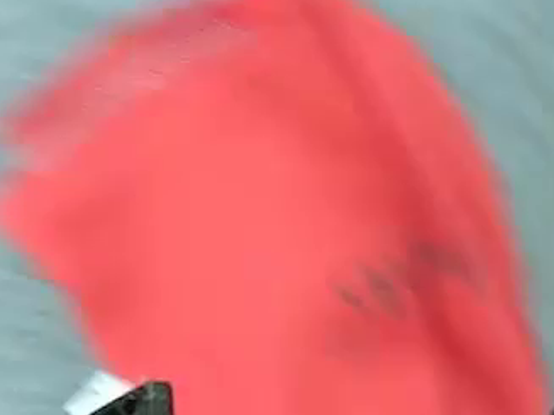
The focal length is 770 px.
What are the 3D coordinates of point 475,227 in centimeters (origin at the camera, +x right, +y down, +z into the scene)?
(6.7, 0.7, 27.1)

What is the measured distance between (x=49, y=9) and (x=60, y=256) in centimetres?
7.7

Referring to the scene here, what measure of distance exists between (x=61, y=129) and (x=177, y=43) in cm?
4.6

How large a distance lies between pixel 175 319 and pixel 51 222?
51 mm

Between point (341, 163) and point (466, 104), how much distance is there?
1.99 inches

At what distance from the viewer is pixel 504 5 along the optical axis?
0.904ft

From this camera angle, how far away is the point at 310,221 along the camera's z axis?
0.837 ft

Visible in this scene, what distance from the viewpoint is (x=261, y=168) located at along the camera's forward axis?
25.3 centimetres

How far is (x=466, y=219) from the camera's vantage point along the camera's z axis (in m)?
0.269

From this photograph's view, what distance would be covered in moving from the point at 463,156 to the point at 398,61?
3.9cm

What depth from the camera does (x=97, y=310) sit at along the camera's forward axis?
24.5 cm

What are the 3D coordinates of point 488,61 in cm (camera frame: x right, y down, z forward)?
(7.1, -4.9, 27.6)

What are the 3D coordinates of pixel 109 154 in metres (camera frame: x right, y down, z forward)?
(-0.054, -0.017, 0.245)

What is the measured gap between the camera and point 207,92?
25.0cm

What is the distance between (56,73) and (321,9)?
8.7 cm

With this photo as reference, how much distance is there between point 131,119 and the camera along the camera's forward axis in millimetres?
246

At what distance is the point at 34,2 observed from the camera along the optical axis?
9.39 inches

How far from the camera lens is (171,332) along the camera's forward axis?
0.816 feet
